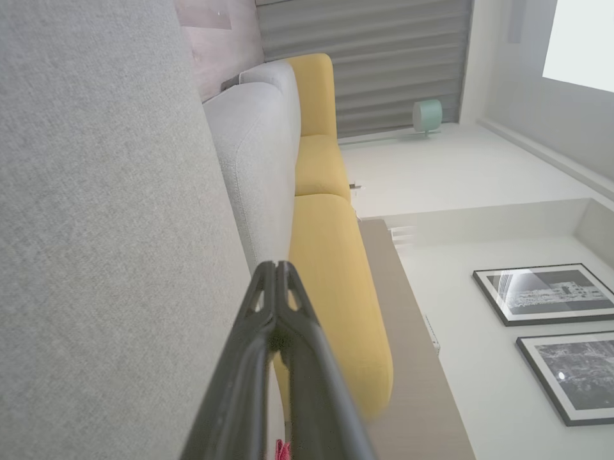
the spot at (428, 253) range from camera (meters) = 2.2
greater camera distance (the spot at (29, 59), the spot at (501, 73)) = spot at (501, 73)
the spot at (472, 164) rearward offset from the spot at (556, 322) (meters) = 1.2
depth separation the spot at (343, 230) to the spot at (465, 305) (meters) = 0.3
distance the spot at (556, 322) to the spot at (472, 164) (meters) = 1.6
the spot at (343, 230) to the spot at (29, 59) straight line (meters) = 1.4
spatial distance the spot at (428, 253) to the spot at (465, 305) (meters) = 0.5
